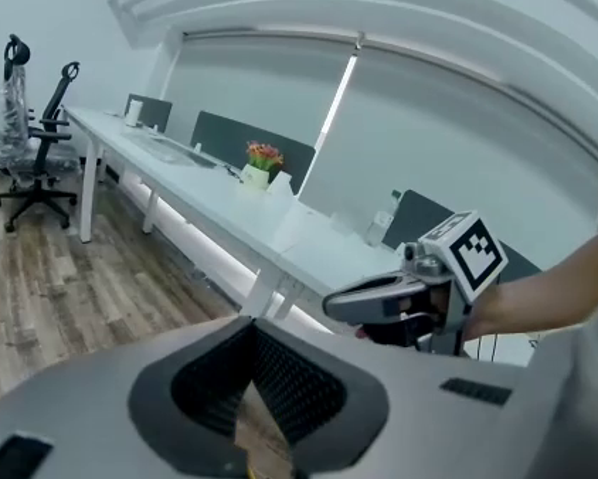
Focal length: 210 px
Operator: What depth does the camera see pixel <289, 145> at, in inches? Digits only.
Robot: 36.6
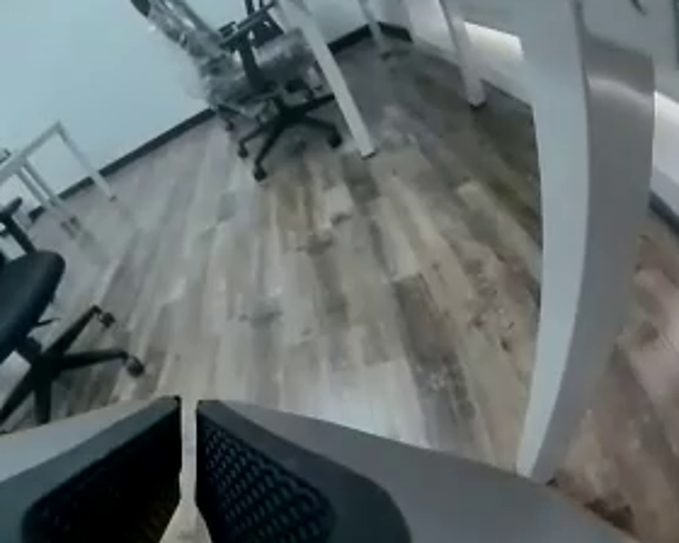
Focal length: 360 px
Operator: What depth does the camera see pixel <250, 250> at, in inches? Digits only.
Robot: 52.0
